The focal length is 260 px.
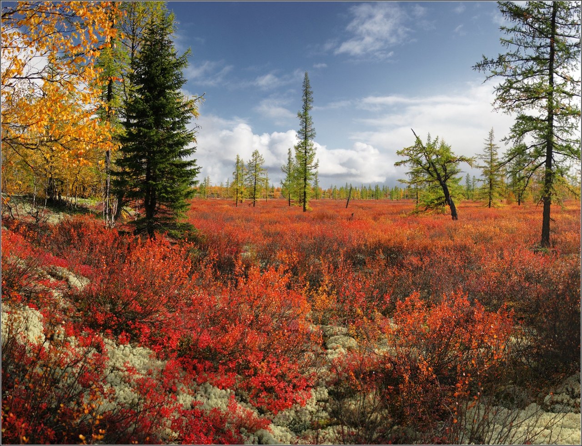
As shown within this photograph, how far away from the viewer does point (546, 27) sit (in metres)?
9.16

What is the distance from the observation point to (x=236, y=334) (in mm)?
4211

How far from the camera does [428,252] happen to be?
10.0 meters

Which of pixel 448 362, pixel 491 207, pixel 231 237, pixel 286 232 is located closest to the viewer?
pixel 448 362

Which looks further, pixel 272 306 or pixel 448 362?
pixel 272 306

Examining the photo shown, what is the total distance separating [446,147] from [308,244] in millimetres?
18624

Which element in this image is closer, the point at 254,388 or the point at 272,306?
the point at 254,388

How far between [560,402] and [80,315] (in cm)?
710

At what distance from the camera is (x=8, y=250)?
495 cm

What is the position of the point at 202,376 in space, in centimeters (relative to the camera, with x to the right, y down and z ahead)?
(-124, 216, 371)

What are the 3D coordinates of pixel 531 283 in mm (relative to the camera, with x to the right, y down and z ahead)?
(6076, 1541, 6672)

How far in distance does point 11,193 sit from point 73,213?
8.84 metres

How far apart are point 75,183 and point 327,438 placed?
711 inches

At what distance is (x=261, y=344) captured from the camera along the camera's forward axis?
4395mm

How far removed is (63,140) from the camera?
523 centimetres

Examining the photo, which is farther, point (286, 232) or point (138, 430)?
point (286, 232)

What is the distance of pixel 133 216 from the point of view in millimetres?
12641

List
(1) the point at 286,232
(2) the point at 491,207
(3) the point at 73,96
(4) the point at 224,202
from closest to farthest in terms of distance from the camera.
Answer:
(3) the point at 73,96, (1) the point at 286,232, (2) the point at 491,207, (4) the point at 224,202

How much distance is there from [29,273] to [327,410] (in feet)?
18.1

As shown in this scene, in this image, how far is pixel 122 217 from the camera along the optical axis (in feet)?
48.8

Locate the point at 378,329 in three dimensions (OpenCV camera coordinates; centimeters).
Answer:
(184, 224, 552)

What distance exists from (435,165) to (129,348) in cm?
2272

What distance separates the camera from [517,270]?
7281 mm
